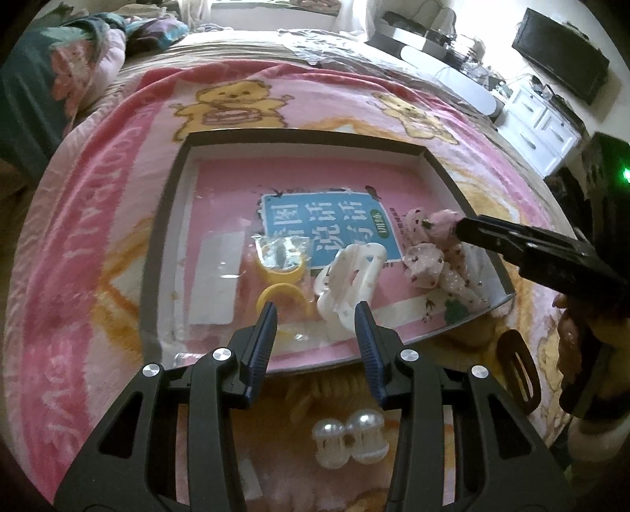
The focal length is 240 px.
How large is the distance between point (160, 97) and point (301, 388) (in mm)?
489

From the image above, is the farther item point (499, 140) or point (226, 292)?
point (499, 140)

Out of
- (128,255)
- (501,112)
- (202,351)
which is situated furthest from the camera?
(501,112)

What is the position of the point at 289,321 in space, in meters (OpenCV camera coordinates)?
(-0.017, 0.048, 0.161)

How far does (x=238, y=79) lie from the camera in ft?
1.241

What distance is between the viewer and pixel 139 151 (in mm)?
232

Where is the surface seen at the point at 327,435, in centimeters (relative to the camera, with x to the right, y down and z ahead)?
(0.7, 10.2, 10.5)

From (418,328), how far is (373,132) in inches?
12.02

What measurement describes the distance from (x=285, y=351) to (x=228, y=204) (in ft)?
0.456

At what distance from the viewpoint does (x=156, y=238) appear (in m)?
0.145

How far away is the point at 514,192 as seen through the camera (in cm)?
38.3

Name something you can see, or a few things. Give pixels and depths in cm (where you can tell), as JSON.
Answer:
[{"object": "white cabinet", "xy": [543, 126]}, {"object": "floral bow", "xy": [429, 262], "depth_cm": 17.4}, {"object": "fluffy pink hair clip", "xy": [442, 219], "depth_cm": 19.2}, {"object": "pearl clip", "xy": [367, 436], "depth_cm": 10.6}, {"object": "shallow dark-rimmed tray", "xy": [165, 236], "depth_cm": 15.7}, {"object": "brown hair clip", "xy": [516, 373]}]

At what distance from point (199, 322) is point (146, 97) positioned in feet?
1.381

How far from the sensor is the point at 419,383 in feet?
0.204

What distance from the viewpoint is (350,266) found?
165 mm

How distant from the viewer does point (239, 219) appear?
20.3cm

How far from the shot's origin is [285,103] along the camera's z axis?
1.147ft

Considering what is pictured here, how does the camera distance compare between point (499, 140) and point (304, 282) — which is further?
point (499, 140)
